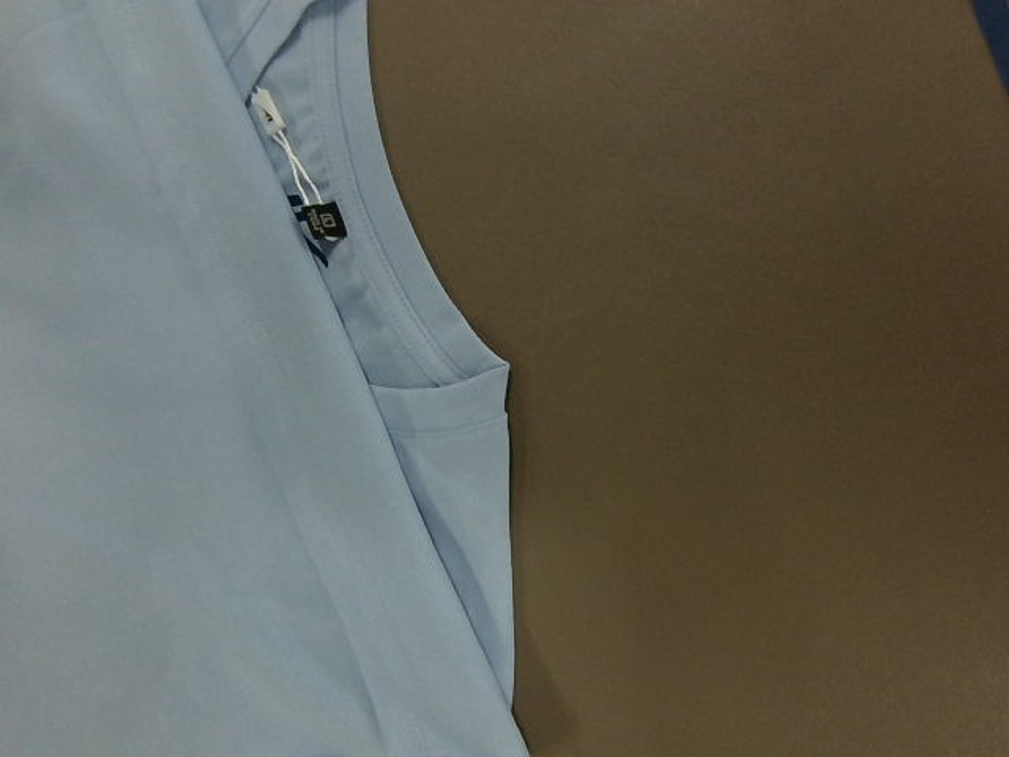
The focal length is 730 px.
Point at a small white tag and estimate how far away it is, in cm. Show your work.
Location: (260, 98)
Edges: (255, 88), (278, 131)
Size in the image = sqrt((278 - 255)^2 + (131 - 88)^2) = 49 px
Real size: about 2.1 cm
Depth = focal length * real size / size in the image = 730 * 2.1 / 49 = 31.3 cm
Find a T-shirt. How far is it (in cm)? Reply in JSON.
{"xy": [257, 566], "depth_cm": 29.7}
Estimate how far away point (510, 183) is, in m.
0.272
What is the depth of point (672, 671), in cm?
25.8
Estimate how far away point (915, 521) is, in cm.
23.9
